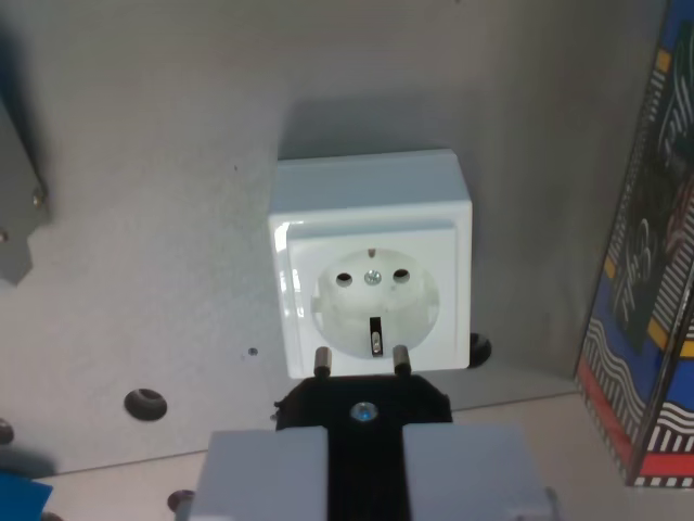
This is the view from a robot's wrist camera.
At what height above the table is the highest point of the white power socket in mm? ~49 mm
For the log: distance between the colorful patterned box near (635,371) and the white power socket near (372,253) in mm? ~98 mm
